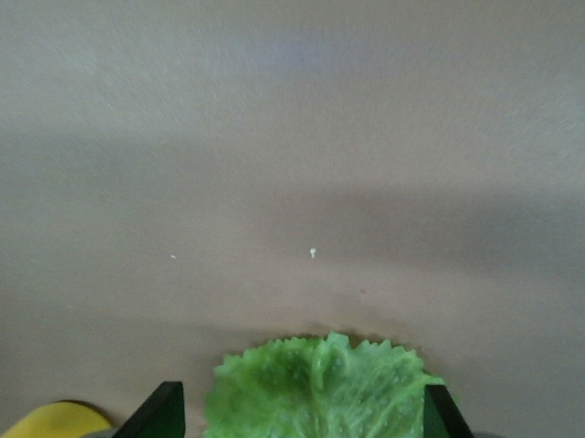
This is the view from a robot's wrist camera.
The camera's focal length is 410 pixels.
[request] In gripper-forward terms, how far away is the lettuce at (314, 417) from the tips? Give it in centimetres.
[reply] About 0.9 cm.
